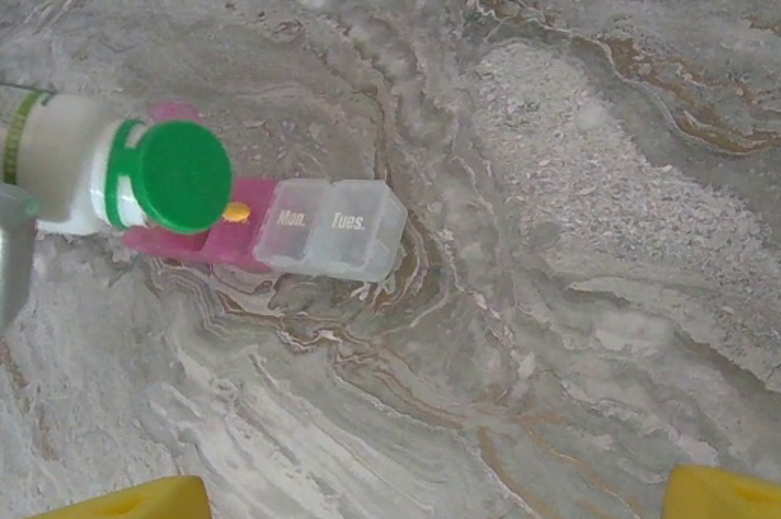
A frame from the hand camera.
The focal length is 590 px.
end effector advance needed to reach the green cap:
13.5 cm
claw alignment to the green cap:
left by 9.0 cm, then up by 1.8 cm
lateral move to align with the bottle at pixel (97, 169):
left by 11.3 cm
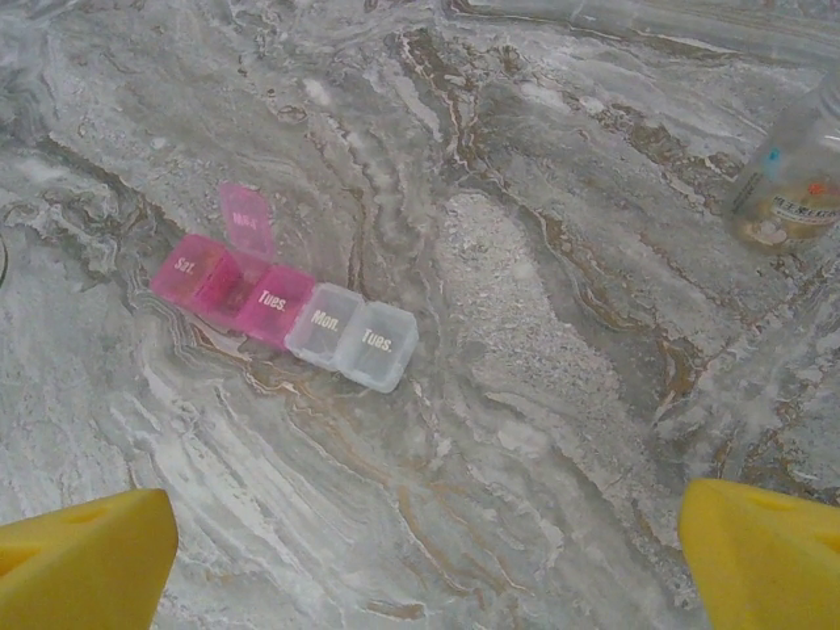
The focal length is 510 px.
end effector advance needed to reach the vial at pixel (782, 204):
17.4 cm
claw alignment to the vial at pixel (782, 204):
right by 17.4 cm, then up by 1.6 cm
